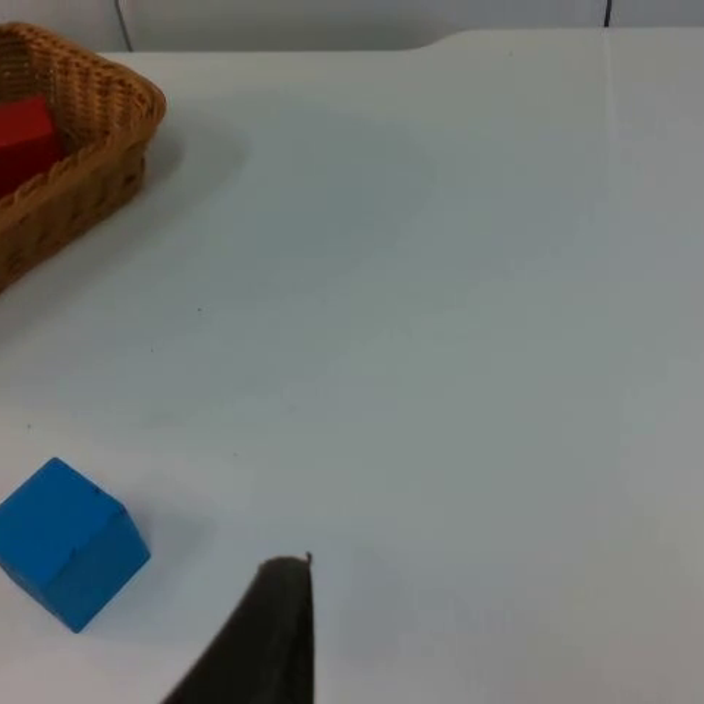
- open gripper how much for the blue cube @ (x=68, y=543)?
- I'd say 6.6 cm.
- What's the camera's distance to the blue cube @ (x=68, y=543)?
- About 39.1 cm.
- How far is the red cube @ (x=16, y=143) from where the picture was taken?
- Approximately 56.8 cm.
